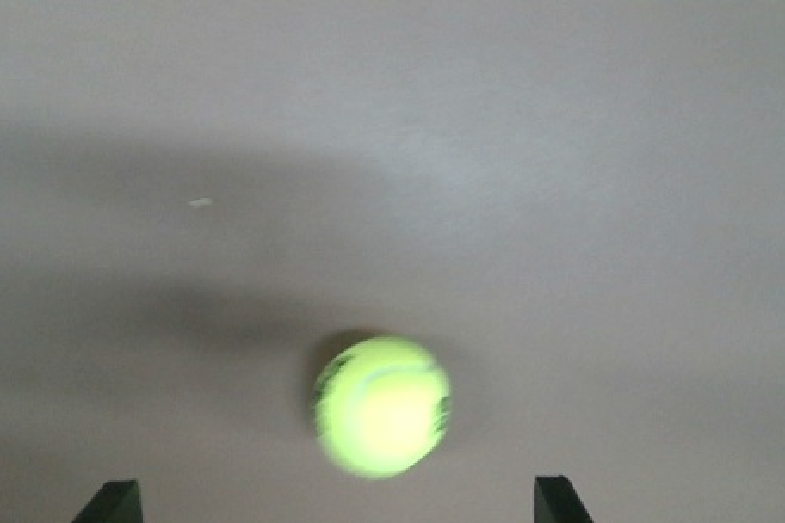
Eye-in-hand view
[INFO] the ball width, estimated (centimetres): 7.0
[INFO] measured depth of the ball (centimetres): 33.1
